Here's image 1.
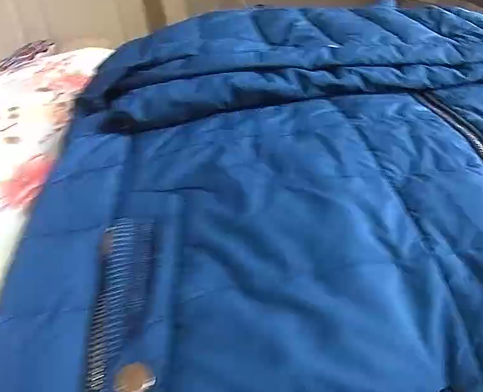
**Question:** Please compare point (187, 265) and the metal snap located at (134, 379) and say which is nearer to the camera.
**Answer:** the metal snap located at (134, 379)

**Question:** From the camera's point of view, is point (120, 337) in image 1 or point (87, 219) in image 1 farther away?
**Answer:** point (87, 219) in image 1

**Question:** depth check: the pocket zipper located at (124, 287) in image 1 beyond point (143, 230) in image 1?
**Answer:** no

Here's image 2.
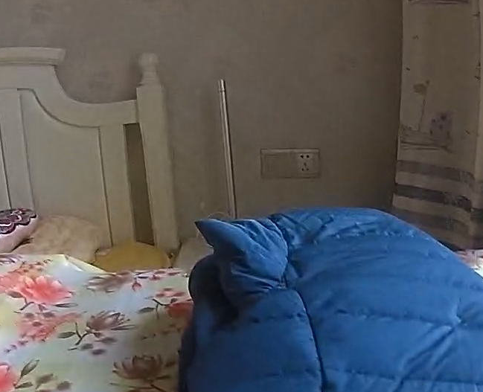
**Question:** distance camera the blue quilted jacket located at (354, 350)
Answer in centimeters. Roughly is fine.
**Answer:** about 23 cm

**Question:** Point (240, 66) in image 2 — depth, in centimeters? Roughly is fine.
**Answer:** about 131 cm

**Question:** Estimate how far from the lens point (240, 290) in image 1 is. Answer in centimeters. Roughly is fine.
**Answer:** about 13 cm

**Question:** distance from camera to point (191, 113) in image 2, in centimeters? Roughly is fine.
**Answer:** about 132 cm

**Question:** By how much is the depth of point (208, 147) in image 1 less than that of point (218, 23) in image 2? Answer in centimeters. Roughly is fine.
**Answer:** 107 cm

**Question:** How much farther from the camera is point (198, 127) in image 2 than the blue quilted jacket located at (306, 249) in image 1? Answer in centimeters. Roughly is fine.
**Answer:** 119 cm

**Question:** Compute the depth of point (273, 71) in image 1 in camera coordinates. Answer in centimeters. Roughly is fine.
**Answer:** about 26 cm

